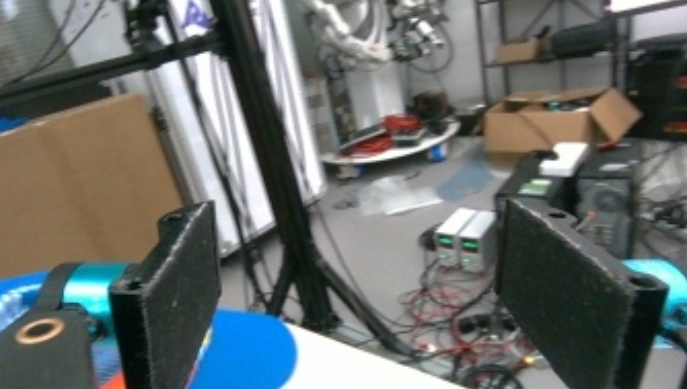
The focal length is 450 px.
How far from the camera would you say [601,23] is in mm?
2477

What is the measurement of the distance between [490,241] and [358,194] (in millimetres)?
1097

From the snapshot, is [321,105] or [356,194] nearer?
[356,194]

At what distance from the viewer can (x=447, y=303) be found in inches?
62.32

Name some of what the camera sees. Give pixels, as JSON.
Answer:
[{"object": "cap", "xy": [227, 363]}]

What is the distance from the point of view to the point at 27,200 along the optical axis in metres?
1.439

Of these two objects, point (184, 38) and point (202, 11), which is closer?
point (184, 38)

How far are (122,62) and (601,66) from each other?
2674 millimetres

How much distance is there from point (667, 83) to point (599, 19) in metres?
0.666

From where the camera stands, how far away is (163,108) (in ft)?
5.760

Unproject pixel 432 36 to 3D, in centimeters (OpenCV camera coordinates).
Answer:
(54.8, -98.0, 285.7)

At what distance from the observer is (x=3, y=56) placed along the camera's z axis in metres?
2.042

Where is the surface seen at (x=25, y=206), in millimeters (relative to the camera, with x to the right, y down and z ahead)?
(-1078, 41, 1436)

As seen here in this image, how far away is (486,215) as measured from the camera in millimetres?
1770

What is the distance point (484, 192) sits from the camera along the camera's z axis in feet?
7.684

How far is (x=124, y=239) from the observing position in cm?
168.7

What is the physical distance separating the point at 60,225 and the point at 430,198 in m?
1.718

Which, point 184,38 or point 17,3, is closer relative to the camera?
point 184,38
